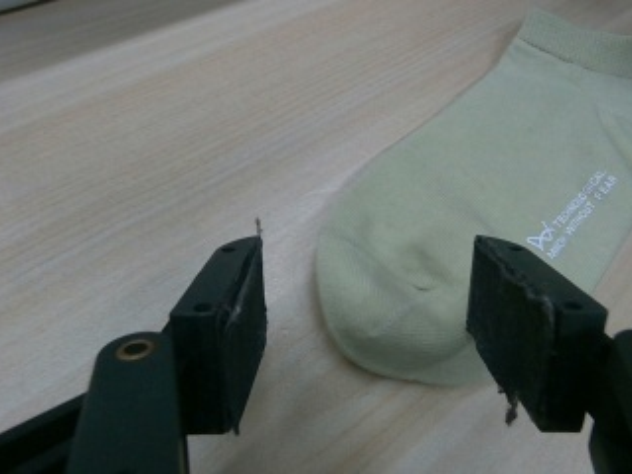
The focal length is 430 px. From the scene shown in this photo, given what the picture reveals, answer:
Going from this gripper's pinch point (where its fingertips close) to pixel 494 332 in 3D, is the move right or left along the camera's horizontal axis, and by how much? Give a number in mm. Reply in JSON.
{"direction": "right", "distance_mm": 20}

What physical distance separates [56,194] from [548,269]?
0.135 metres

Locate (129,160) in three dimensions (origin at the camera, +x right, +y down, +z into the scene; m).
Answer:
(-0.060, -0.025, 0.141)

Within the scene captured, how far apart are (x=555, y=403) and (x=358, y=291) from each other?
2.40 inches

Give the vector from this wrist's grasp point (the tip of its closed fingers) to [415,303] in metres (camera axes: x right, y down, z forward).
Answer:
(0.012, 0.011, 0.003)

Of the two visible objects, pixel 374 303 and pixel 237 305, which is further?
pixel 374 303

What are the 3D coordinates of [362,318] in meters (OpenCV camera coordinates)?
(0.013, 0.022, 0.116)

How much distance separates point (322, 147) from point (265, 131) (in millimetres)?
21

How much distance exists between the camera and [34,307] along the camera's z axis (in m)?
0.117

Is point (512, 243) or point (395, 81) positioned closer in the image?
point (512, 243)

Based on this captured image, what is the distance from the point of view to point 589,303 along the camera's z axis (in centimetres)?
6.4

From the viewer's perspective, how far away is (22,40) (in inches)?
6.29

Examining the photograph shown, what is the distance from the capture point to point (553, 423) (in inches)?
2.63

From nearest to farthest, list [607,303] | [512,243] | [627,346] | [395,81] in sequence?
[627,346] < [512,243] < [607,303] < [395,81]

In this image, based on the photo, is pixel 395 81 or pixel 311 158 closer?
pixel 311 158

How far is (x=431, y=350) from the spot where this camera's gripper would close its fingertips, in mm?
29

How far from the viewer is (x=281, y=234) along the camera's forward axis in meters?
0.135

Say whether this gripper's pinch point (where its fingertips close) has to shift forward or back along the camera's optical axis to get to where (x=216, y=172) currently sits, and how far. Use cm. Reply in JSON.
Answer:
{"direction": "forward", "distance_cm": 3.0}

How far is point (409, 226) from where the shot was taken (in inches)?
5.57

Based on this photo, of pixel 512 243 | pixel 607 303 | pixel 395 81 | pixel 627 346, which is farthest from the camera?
pixel 395 81

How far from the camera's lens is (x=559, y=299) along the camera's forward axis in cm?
6.6

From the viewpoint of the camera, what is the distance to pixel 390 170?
0.496ft

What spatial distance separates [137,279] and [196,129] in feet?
0.186

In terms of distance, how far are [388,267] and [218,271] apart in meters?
0.062

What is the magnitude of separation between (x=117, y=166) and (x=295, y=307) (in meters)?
0.073

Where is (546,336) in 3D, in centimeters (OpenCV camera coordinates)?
(3.6, 1.6, 6.5)

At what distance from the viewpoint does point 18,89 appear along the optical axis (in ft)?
0.491
